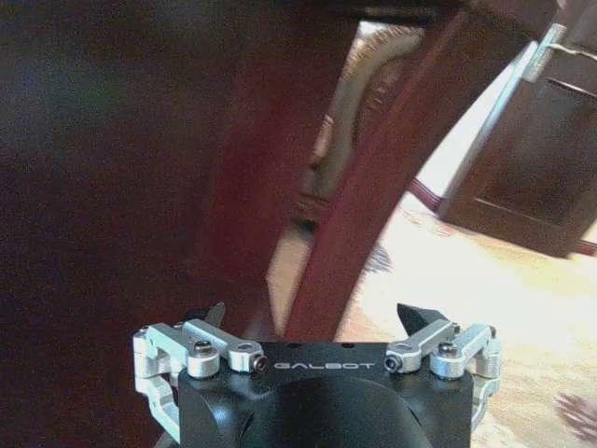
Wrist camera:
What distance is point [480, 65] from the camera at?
28.4cm
